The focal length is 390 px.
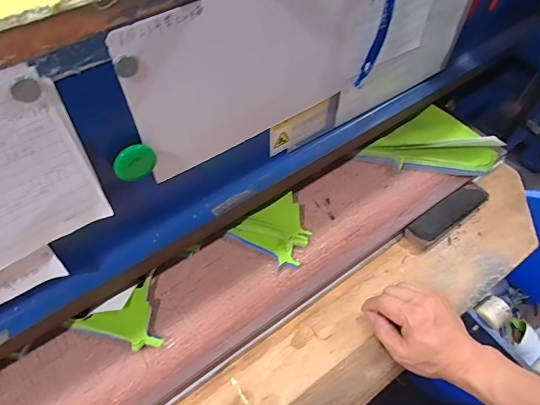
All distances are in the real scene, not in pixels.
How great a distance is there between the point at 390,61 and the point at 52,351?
1.816 ft

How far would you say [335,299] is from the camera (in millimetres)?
513

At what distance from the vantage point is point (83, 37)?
0.904ft

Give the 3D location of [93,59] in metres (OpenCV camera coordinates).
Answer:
(-0.123, -0.099, 0.289)

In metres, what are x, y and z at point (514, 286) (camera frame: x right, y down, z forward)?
(0.836, 0.290, 1.295)

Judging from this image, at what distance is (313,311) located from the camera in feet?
1.659

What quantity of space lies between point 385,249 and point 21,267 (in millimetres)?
449

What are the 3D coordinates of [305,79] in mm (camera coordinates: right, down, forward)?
(41, -136, 454)

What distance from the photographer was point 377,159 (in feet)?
2.023

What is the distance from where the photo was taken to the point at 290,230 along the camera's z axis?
527mm

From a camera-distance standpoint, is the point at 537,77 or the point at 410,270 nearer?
the point at 410,270

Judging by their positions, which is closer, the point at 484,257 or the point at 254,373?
the point at 254,373

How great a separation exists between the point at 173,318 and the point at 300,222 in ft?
0.689

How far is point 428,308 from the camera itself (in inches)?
16.57

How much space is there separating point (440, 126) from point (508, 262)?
0.234 metres

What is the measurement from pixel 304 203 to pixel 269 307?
0.555 feet

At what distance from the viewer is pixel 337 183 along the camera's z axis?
1.976ft

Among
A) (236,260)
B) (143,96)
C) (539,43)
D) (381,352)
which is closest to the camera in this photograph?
(143,96)

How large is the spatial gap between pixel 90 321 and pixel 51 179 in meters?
0.209

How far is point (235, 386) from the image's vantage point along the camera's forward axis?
17.82 inches

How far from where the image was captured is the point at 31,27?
0.252 metres

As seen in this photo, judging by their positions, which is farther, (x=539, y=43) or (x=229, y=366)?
(x=539, y=43)

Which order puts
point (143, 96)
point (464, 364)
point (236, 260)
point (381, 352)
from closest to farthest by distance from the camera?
point (143, 96) → point (464, 364) → point (381, 352) → point (236, 260)
